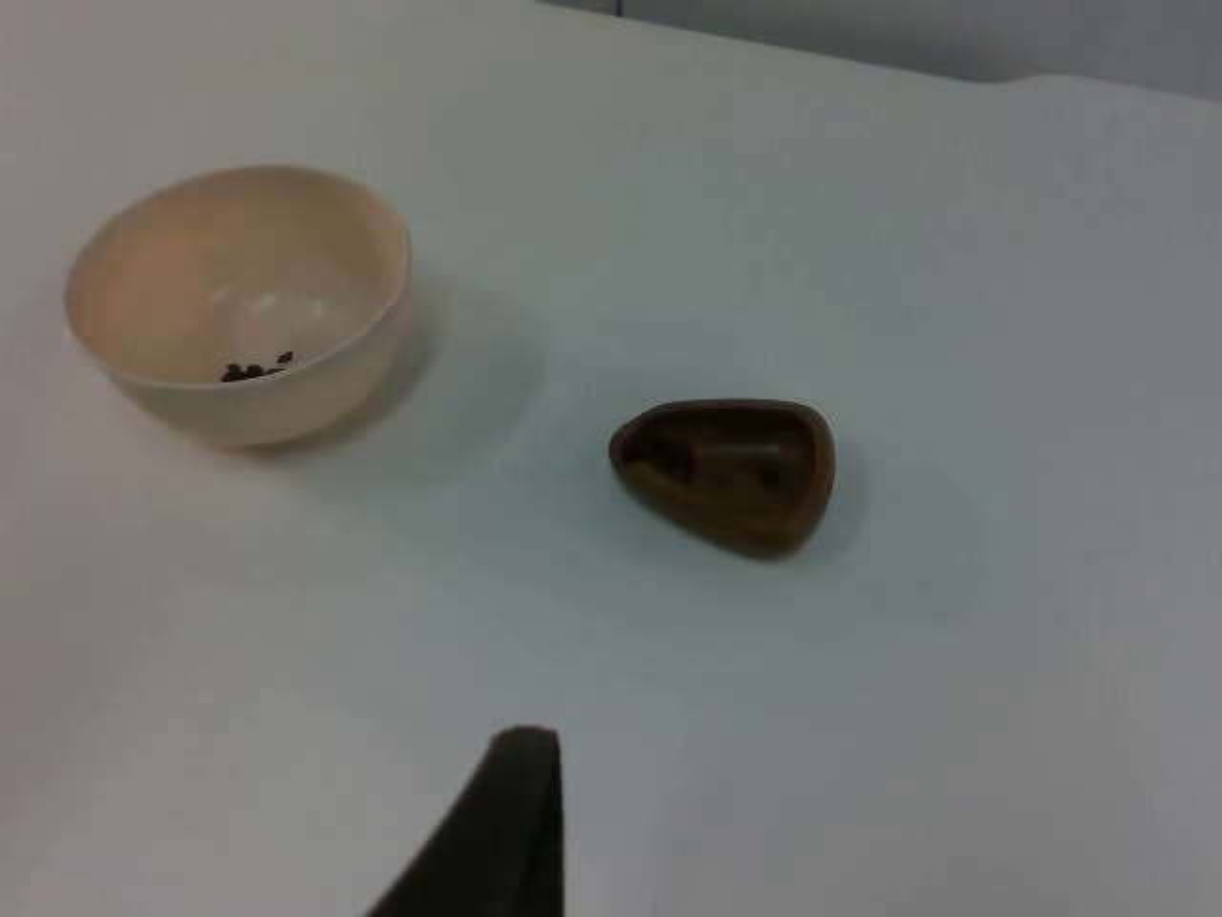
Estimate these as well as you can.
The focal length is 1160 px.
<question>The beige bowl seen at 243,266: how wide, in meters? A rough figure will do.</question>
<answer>0.14</answer>
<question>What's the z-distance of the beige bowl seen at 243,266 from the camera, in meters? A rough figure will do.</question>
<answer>0.56</answer>
